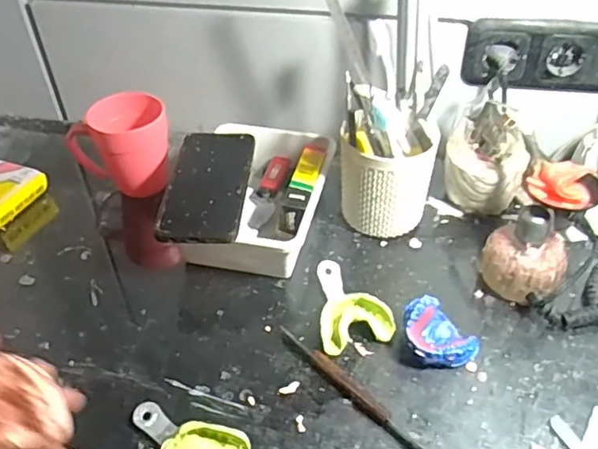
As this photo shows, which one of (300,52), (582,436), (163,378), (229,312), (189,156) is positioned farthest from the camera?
(300,52)

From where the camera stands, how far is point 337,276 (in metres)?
0.575

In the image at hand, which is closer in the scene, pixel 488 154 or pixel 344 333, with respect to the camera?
pixel 344 333

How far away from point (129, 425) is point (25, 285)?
0.201 metres

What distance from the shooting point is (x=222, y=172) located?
59.8 centimetres

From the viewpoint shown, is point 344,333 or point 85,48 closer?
point 344,333

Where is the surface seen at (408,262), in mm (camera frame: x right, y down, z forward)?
(113, 39, 602)

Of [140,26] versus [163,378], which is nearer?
[163,378]

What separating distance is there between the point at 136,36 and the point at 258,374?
0.450m

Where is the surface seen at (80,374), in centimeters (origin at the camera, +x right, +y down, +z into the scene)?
(-18.5, 12.8, 50.9)

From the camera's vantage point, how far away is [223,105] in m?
0.755

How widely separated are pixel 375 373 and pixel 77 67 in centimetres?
54.0

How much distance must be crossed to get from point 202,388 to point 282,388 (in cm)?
6.7

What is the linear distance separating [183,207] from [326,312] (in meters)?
0.166

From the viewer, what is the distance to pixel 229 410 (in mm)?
483

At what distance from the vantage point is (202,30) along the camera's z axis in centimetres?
70.5

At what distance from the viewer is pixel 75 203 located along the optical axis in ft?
2.247

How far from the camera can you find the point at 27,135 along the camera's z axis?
2.561 feet

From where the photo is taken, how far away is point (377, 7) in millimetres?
645

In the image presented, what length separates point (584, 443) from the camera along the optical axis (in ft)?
1.467

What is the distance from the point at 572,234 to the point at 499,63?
20.3cm

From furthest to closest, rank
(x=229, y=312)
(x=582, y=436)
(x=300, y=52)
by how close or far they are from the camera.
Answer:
1. (x=300, y=52)
2. (x=229, y=312)
3. (x=582, y=436)

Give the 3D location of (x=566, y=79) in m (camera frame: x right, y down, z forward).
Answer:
(0.304, -0.164, 0.660)
